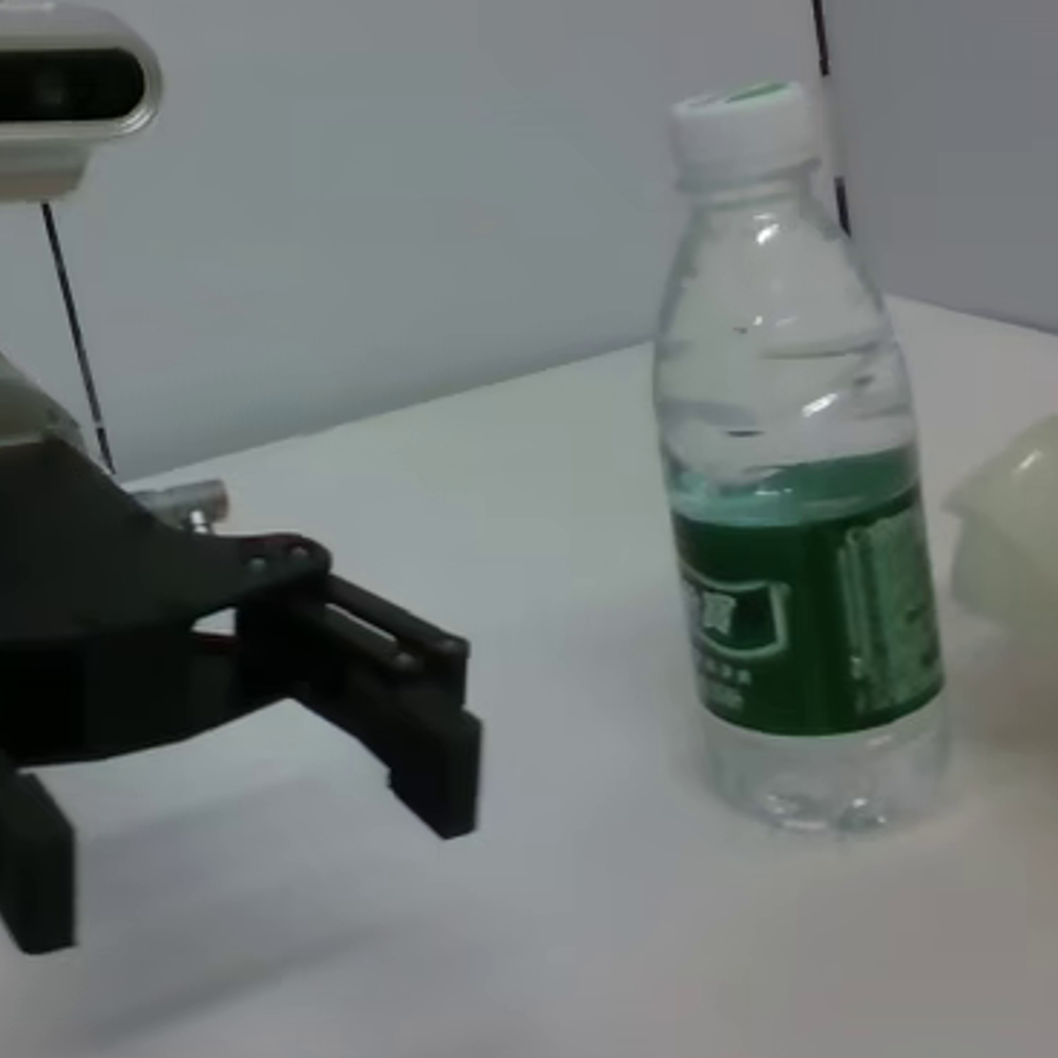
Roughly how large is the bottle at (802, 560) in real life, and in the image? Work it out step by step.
Real size ≈ 17.7 cm
Edges: (747, 89), (834, 829)
Size in pixels = √((834 - 747)² + (829 - 89)²) = 745 px
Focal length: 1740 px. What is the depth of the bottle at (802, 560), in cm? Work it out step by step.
Distance from the camera = focal length · real size / size in pixels = 1740 · 17.7 / 745 = 41.3 cm
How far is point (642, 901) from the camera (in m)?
0.41
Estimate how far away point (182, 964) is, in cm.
42.4
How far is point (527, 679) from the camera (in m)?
0.54
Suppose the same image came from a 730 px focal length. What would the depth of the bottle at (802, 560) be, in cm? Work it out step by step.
Distance from the camera = focal length · real size / size in pixels = 730 · 17.7 / 745 = 17.3 cm
